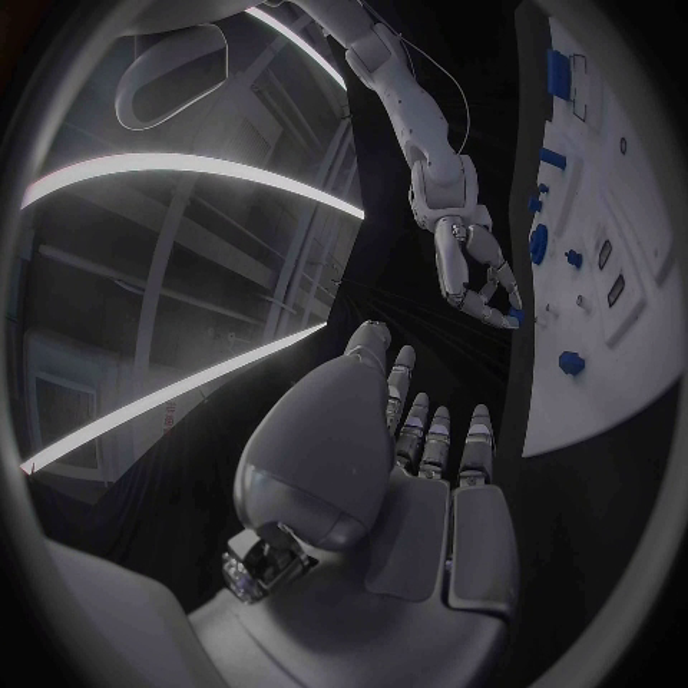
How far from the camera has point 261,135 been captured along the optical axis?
176.2 centimetres

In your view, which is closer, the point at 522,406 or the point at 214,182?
the point at 522,406

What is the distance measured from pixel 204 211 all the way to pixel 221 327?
3.567 ft

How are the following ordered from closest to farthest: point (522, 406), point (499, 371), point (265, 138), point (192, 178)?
point (522, 406) < point (499, 371) < point (192, 178) < point (265, 138)

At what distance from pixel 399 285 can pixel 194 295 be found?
202.3 cm

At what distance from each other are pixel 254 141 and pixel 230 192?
0.617 m

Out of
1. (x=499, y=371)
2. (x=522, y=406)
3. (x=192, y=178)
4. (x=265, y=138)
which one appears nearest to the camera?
(x=522, y=406)

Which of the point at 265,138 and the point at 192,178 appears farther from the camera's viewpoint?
the point at 265,138

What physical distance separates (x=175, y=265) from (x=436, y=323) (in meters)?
2.312

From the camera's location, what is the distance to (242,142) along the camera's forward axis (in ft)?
5.308

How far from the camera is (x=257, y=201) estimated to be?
2.059m

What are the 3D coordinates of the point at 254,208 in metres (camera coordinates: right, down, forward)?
(-1.147, -1.353, 2.058)

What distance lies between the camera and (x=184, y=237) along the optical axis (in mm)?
1416

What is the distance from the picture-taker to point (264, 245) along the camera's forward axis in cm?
230.1

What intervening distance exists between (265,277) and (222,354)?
0.954 meters

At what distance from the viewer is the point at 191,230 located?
145.4cm

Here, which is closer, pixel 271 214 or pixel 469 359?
pixel 469 359

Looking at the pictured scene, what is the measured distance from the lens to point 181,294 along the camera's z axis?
5.169 ft

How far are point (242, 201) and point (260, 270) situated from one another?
71.9 cm

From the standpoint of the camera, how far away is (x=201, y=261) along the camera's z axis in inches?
65.32

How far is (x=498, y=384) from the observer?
2.374ft

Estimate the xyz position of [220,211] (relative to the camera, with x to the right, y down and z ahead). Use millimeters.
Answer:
(-1406, -1185, 1720)

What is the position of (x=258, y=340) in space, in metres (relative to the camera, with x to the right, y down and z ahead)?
(-1.195, -0.052, 2.508)
